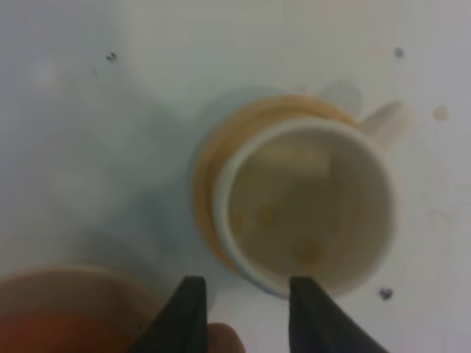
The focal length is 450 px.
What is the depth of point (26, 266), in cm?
17.1
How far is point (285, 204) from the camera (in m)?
0.17
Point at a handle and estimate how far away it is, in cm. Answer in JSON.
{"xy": [386, 125], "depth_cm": 17.4}
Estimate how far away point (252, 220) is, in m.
0.17
